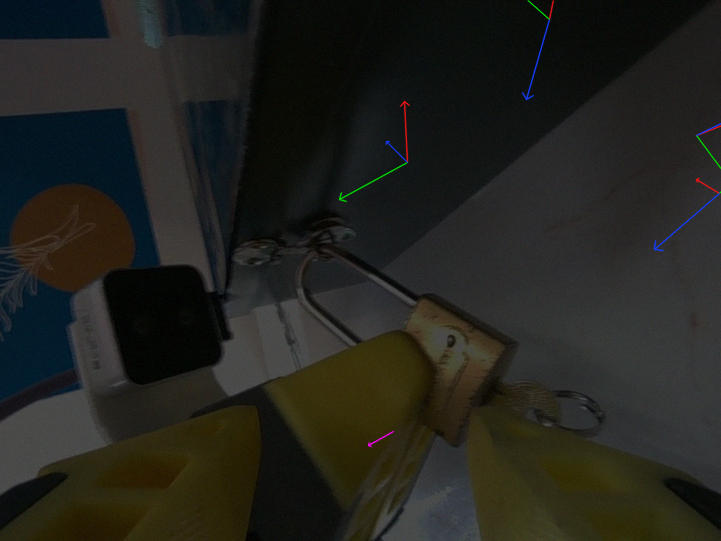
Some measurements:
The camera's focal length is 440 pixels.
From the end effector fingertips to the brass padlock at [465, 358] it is 29 mm.
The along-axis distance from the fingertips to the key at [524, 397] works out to 11 mm.
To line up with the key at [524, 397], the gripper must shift right.
